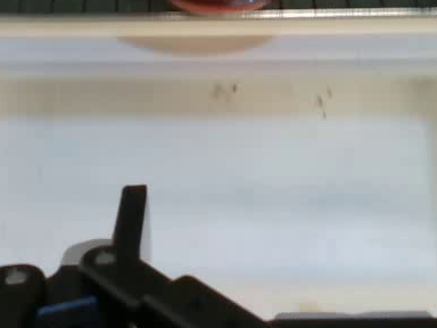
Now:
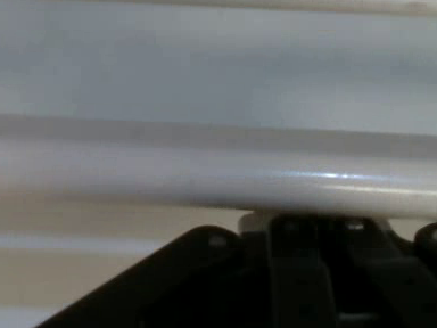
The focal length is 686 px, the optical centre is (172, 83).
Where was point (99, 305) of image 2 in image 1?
on the gripper
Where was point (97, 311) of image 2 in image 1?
on the gripper
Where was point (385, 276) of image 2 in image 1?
on the gripper
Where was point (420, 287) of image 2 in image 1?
on the gripper
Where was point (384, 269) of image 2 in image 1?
on the gripper
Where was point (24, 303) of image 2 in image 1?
out of view
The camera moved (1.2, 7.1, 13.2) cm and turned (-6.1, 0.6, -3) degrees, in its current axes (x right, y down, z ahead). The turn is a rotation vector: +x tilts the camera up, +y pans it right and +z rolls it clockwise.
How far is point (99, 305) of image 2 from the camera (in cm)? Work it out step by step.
In image 1: it moves with the camera, so can't triangulate
Estimated depth ≈ 11.1 cm
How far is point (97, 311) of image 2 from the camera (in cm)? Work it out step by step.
In image 1: it moves with the camera, so can't triangulate
Estimated depth ≈ 10.9 cm
